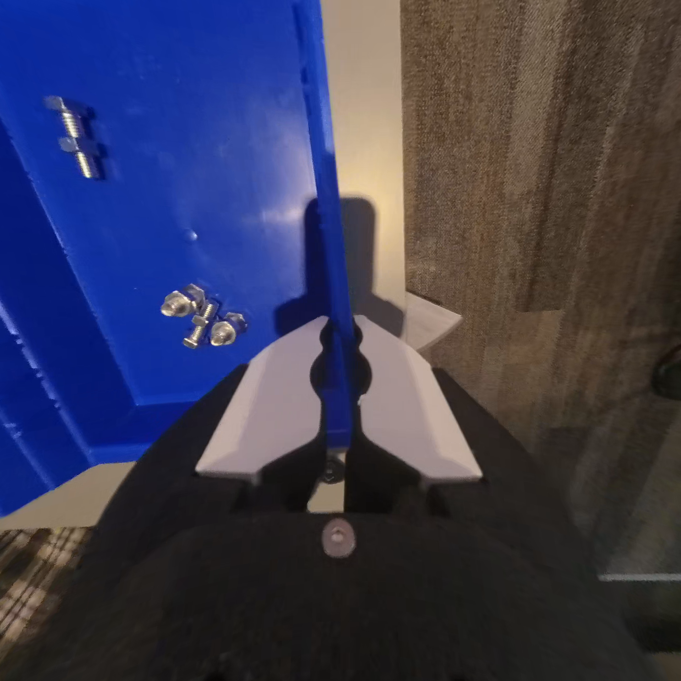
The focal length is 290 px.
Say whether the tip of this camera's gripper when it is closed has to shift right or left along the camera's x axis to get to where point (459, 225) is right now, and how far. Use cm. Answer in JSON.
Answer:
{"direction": "right", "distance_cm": 36.1}

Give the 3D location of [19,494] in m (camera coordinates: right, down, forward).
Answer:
(-0.191, 0.091, 0.170)

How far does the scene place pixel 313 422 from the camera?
75 mm

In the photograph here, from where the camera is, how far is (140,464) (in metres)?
0.064

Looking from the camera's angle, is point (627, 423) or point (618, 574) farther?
point (618, 574)

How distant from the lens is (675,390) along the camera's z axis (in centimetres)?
102.9

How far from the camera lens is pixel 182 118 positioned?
0.558ft

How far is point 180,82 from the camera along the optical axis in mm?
163

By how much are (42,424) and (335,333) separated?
0.201m

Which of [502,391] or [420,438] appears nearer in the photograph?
[420,438]

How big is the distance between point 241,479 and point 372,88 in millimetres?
206

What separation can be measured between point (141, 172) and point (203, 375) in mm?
147

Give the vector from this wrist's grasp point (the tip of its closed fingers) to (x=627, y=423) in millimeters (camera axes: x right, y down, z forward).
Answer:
(1131, 336, 982)

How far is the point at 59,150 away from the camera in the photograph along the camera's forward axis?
17.7 cm

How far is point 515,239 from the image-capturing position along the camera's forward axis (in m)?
0.881

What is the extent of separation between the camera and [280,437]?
7.1 cm

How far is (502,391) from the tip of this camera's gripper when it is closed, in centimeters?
114.6

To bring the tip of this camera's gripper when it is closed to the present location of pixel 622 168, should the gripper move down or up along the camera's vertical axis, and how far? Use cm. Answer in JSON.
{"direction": "up", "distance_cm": 47.2}

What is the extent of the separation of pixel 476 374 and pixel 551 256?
45.2cm

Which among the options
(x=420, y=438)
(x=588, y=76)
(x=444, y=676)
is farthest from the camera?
(x=588, y=76)

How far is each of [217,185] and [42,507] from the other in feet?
1.289

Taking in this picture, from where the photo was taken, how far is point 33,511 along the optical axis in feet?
1.025

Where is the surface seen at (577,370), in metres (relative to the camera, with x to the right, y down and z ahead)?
(0.865, 0.111, 1.044)

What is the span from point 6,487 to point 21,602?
37.2cm

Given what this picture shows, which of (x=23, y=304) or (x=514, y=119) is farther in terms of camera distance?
(x=514, y=119)

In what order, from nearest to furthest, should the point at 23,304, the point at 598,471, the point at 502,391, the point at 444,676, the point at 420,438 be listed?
the point at 444,676 < the point at 420,438 < the point at 23,304 < the point at 502,391 < the point at 598,471

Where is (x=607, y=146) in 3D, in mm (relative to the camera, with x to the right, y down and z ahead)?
(728, -531, 781)
